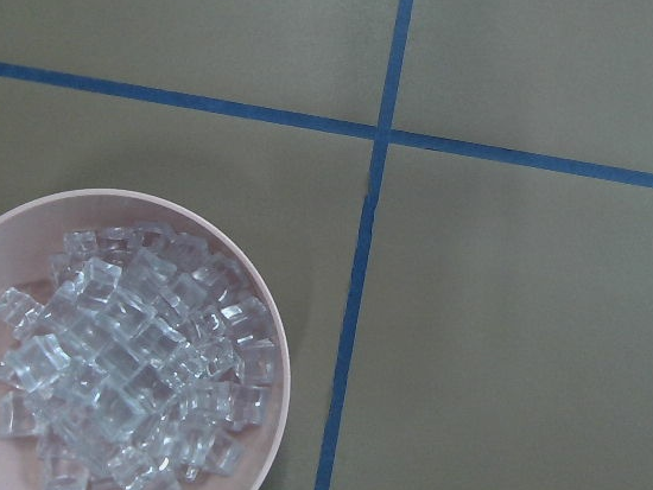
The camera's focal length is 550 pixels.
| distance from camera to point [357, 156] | 39.1 cm. |
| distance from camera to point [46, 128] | 39.7 cm. |
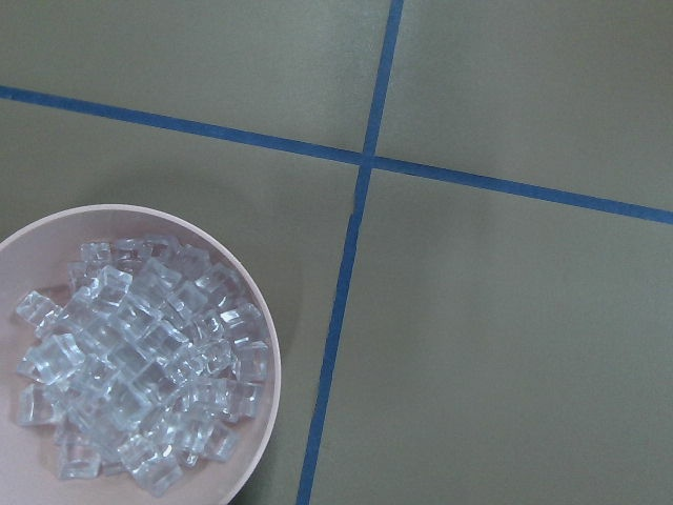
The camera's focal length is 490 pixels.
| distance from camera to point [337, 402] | 38.1 cm. |
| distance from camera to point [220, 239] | 38.6 cm. |
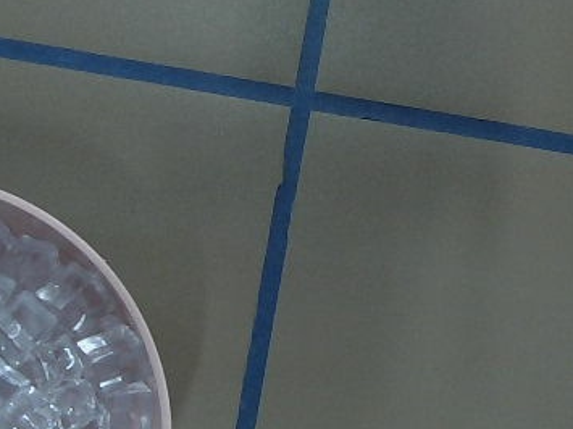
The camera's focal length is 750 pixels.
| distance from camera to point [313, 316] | 37.9 cm. |
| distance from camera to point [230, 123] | 38.7 cm. |
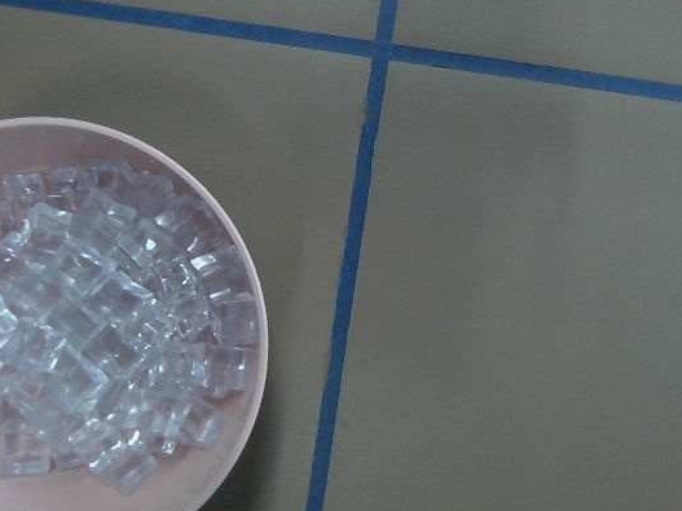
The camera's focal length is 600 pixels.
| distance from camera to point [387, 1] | 35.4 cm. |
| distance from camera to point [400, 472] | 36.8 cm. |
